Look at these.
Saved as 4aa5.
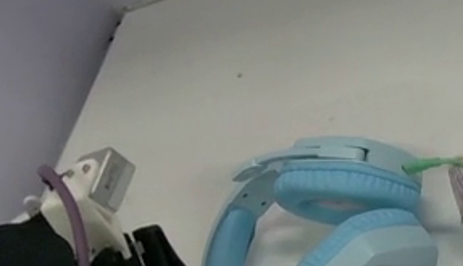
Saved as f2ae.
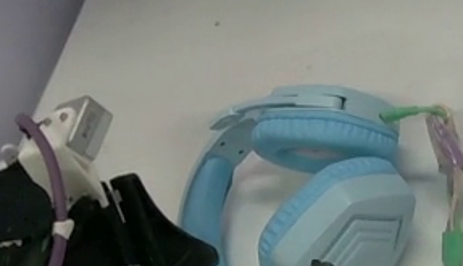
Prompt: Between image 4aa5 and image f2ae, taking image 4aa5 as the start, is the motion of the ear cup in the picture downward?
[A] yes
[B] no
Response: B

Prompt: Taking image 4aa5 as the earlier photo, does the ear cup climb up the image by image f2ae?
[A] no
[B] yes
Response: B

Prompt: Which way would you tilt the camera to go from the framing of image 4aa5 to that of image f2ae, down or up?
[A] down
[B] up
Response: A

